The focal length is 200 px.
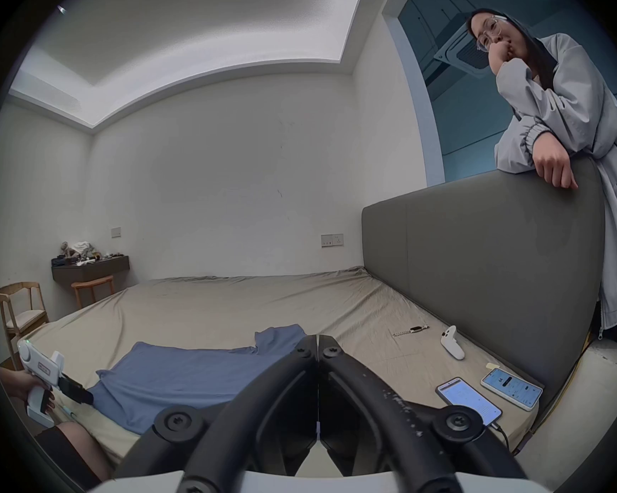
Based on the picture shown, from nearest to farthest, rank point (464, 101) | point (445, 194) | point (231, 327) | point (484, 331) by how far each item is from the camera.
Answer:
point (484, 331)
point (445, 194)
point (231, 327)
point (464, 101)

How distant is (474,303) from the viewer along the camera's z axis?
0.43m

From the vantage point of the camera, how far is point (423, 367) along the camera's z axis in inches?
15.83

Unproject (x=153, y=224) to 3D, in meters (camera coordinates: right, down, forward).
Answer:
(-1.429, -0.203, 1.506)

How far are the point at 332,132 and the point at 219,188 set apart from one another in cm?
104.0

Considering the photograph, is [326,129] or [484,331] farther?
[326,129]

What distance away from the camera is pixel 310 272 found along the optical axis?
1606mm

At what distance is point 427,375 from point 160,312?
45.25 inches

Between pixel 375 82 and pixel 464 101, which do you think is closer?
pixel 375 82

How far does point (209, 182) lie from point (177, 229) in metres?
0.49

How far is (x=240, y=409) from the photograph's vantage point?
0.05 m

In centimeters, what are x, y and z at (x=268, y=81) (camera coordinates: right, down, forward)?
(-39.1, -152.2, 144.6)

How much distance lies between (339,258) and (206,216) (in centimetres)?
114.7

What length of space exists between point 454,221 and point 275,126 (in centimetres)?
152.9

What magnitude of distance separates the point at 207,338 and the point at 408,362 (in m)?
0.67

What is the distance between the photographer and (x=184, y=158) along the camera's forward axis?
4.829ft

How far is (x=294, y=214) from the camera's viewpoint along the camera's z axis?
5.123 ft

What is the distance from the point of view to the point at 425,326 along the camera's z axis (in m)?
0.59

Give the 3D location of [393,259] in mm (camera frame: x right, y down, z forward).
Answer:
(444, 70, 987)

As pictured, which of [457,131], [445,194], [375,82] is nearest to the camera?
[445,194]

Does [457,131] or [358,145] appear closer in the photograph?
[358,145]

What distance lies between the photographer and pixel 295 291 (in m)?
1.14

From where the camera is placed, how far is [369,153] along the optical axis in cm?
137.7
